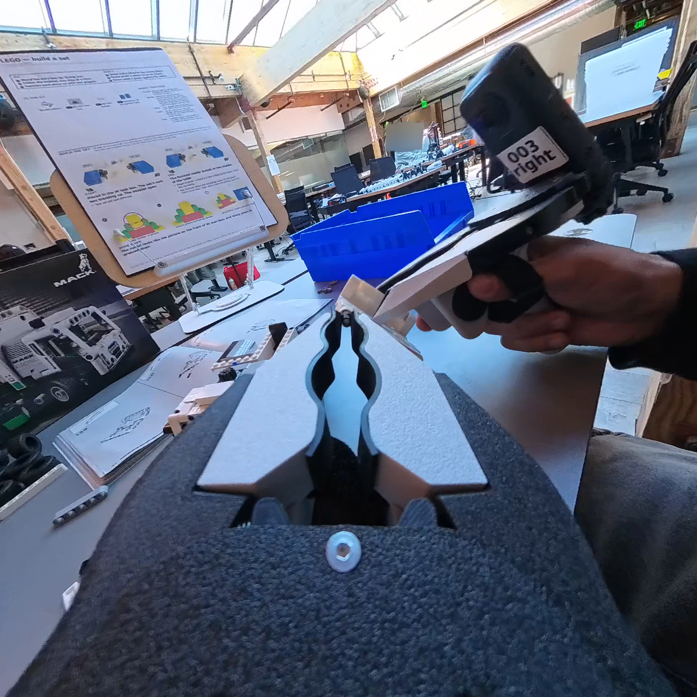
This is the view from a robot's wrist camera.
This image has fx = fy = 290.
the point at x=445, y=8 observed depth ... 499.7 cm.
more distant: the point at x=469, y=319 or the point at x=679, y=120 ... The point at x=679, y=120.
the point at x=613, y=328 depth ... 20.5 cm.
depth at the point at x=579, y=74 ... 432.4 cm.
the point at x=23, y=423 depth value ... 38.0 cm.
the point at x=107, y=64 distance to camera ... 55.2 cm.
